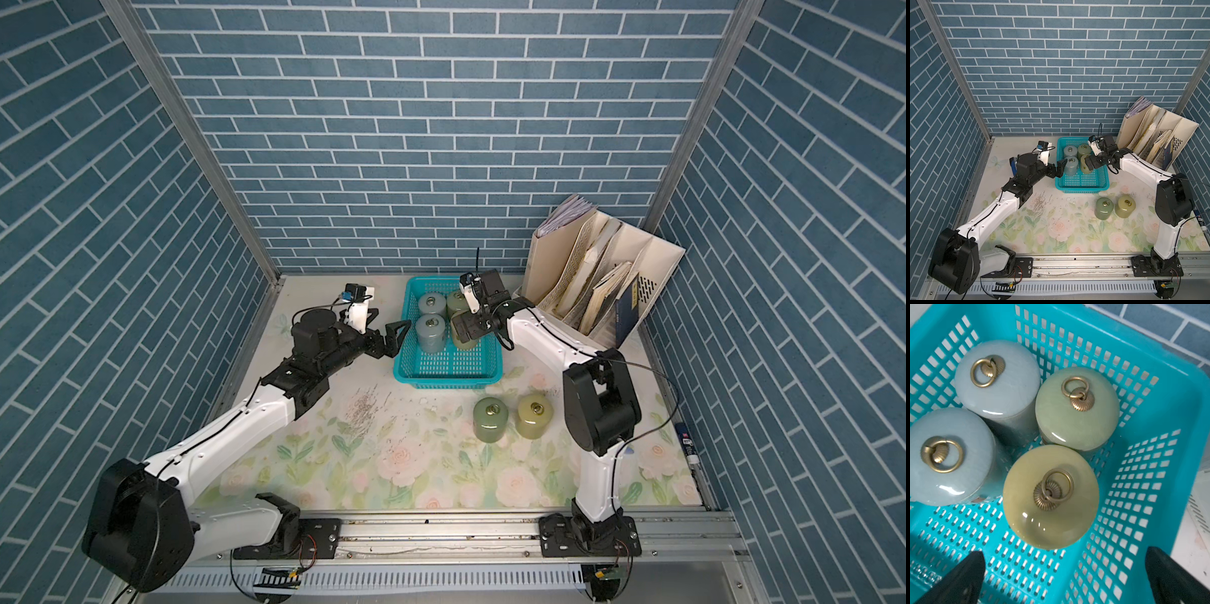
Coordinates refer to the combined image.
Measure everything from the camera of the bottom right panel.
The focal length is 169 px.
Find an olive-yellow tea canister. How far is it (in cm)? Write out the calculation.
Position in the image: (1049, 520)
Edge pixels: (1004, 485), (1097, 508)
Size in pixels = √((1097 - 1004)² + (508 - 485)²) = 96 px
True size ≈ 7.8 cm
Depth = focal length · true size / size in pixels = 169 · 7.8 / 96 = 13.7 cm
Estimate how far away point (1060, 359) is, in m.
0.205
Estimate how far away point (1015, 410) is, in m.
0.156
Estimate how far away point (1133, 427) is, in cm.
22.3
